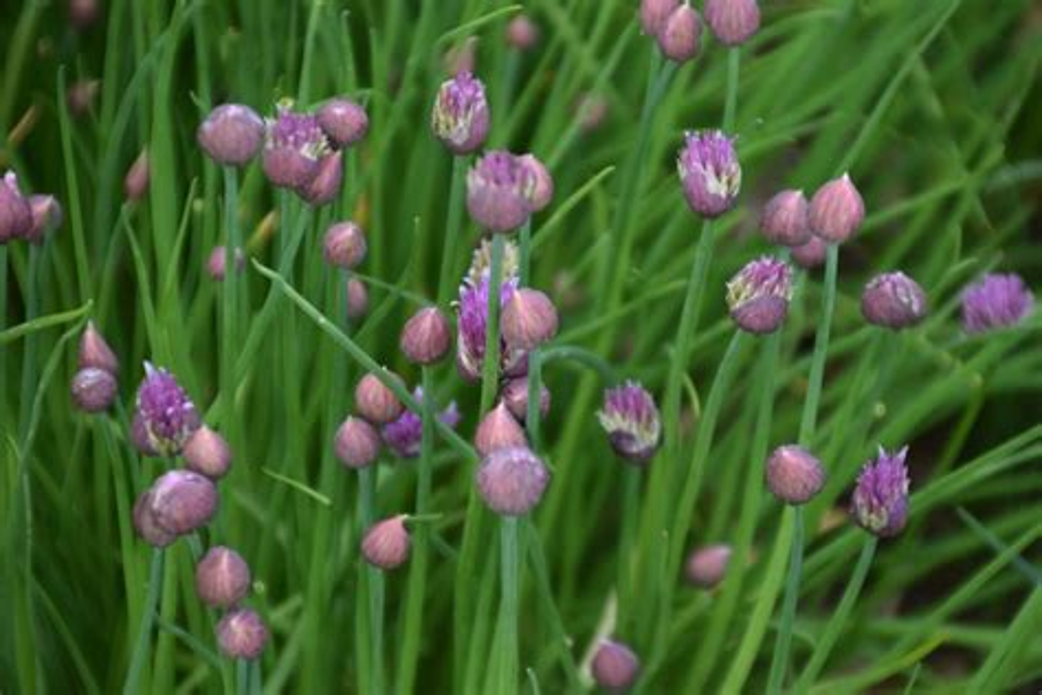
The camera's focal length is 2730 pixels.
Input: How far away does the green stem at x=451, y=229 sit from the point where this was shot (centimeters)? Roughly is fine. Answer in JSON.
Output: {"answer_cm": 71}
